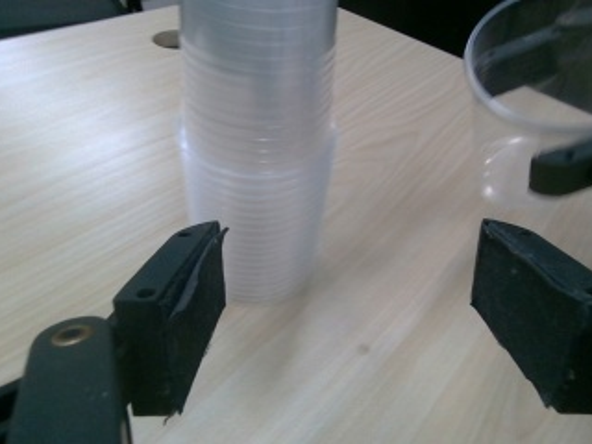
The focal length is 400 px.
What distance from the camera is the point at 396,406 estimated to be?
0.191 m

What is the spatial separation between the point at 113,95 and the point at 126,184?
12.0cm

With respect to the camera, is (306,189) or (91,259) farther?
(91,259)

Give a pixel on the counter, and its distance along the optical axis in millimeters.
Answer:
(30, 167), 283 millimeters

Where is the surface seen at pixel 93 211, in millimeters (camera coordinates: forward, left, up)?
(260, 129, 6)

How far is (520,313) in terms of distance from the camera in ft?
0.265

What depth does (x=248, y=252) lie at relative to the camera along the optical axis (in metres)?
0.193

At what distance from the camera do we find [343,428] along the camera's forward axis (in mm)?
183

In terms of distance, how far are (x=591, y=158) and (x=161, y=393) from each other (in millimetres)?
156

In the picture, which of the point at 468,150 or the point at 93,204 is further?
the point at 468,150

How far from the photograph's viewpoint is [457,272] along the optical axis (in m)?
0.252

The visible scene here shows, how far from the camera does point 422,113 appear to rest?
0.385 meters

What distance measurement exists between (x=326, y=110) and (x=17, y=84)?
0.325 meters

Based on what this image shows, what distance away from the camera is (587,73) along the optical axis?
0.184 metres

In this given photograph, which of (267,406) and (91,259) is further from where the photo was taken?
(91,259)

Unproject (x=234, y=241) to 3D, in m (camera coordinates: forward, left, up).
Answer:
(0.189, 0.029, -0.009)

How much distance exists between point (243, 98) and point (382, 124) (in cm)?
24.8

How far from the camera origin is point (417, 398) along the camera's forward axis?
195mm
